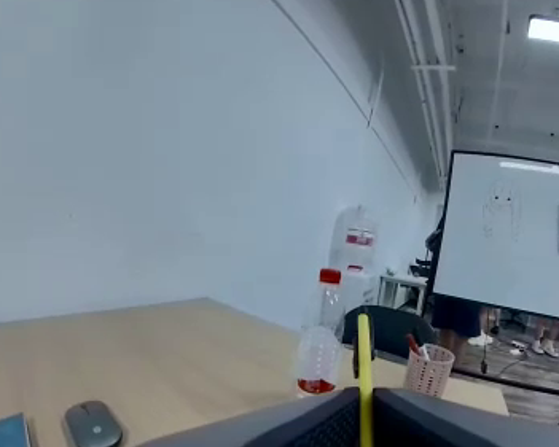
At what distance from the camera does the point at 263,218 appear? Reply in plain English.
1129 mm or so.
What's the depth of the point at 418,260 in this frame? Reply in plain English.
3613 mm.
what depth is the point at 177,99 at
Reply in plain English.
It's roughly 790 mm from the lens.
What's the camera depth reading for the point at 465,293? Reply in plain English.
I'd say 958 mm.
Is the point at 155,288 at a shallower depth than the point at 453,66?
Yes.
